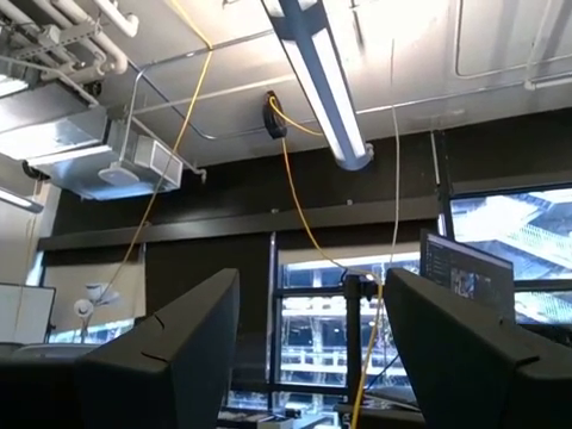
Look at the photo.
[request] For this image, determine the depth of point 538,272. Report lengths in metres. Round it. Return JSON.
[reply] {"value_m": 2.8}
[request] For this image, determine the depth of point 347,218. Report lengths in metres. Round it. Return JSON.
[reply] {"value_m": 3.2}
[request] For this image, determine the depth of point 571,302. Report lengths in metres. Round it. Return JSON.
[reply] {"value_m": 2.7}
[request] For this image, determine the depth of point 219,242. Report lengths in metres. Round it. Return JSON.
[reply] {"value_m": 3.4}
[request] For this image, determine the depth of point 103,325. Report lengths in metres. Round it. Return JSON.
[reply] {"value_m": 3.4}
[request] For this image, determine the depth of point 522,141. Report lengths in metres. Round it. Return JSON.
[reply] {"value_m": 3.0}
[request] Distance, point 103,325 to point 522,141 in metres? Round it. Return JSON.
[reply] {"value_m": 3.8}
